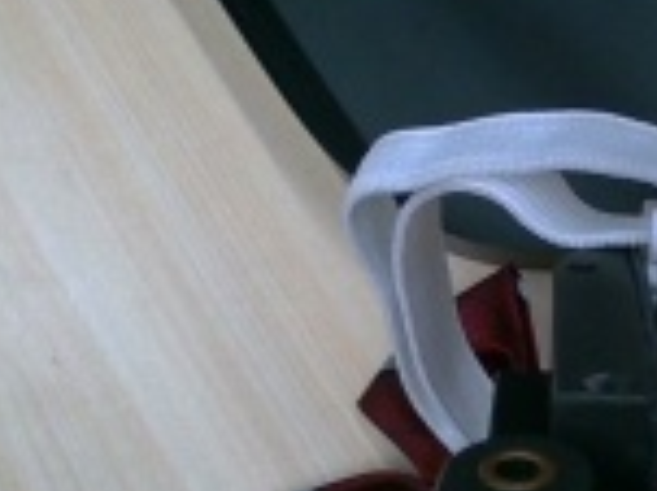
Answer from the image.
I'd like the distance from the camera to the surface at (x=502, y=262). Roughly is fine.

Approximately 26 cm.

depth of the surface at (x=97, y=462)
Roughly is fine.

Approximately 27 cm.

Out of the surface at (x=524, y=423) and the surface at (x=315, y=49), which one is the farther away?

The surface at (x=315, y=49).

How much distance separates the camera from the surface at (x=280, y=232)? Roughly is fine.

Approximately 27 cm.

